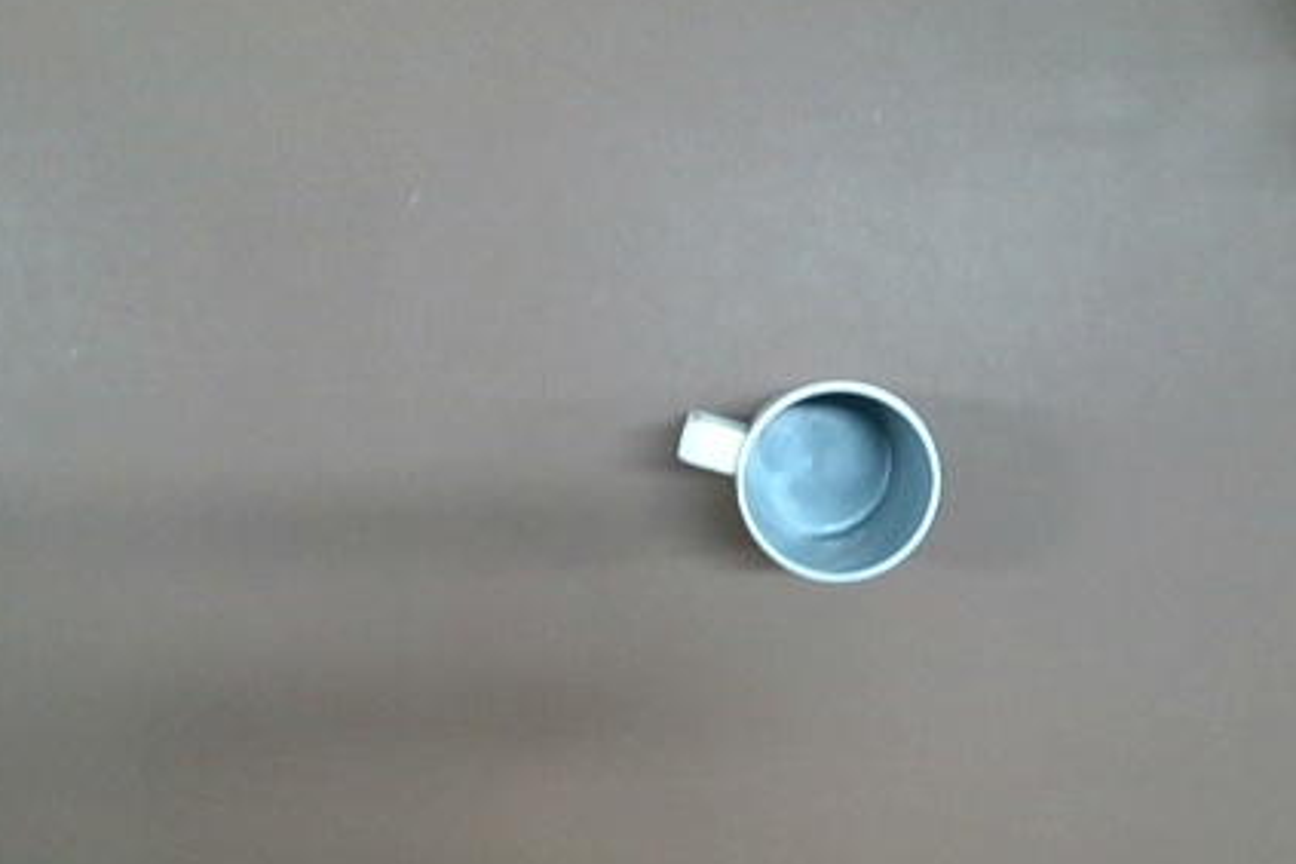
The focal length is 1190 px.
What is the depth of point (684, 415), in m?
0.57
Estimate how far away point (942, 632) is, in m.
0.59
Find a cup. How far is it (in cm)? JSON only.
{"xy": [831, 470], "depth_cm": 57.0}
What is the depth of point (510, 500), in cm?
58.2
